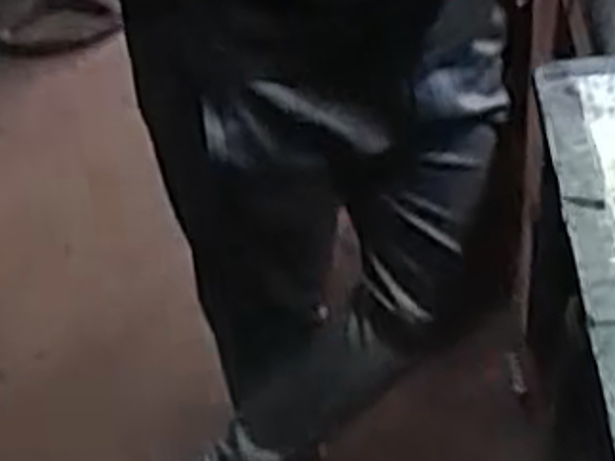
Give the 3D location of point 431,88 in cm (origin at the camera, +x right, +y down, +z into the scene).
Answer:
(11.6, -13.3, 113.3)

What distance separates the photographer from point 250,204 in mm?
1176

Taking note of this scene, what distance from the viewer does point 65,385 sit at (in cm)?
206.8

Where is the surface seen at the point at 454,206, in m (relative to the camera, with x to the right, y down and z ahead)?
(0.155, -0.025, 1.279)

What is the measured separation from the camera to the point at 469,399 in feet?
5.804

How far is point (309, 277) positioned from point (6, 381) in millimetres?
893

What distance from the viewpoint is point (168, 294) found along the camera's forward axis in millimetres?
2273

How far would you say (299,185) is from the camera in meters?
1.150

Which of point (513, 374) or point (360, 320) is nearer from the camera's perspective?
point (360, 320)

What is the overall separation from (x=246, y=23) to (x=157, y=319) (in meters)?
1.231

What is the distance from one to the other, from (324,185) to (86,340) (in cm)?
108.6

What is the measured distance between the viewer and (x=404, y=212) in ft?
4.024

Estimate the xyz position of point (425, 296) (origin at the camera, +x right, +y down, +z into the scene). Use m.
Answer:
(0.129, 0.071, 1.331)

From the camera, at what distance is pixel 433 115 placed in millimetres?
1164

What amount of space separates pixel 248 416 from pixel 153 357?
667 millimetres

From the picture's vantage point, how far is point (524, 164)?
1.701 metres

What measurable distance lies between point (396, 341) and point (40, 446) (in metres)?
0.822

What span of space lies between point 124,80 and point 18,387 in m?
0.646

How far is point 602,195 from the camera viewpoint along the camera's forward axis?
88.8 cm
